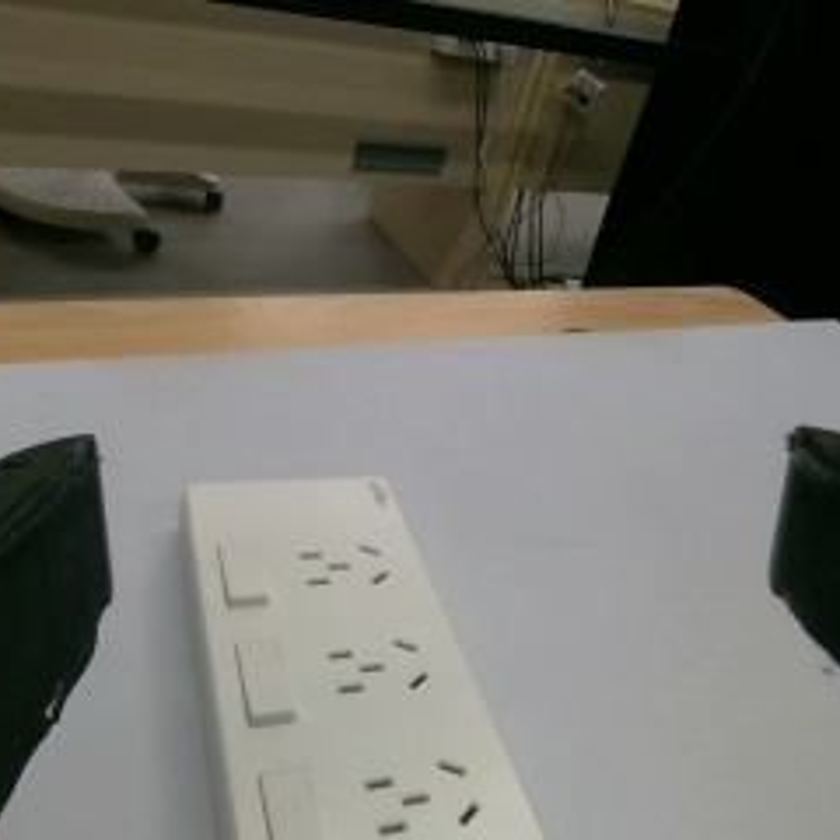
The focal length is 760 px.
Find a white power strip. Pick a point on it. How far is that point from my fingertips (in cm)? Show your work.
Where the fingertips would meet: at (426, 470), depth ≈ 11.4 cm
White power strip: at (358, 750), depth ≈ 22.4 cm
Ahead = object depth - fingertip depth = 22.4 - 11.4 = 11.0 cm
Right of the fingertips ≈ -1.0 cm
Down from the fingertips ≈ 9.0 cm
Distance = √(ahead² + right² + down²) = √(11.0² + (-1.0)² + 9.0²) = 14.2 cm
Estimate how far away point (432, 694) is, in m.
0.24
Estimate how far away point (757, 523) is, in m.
0.40
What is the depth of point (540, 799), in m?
0.25
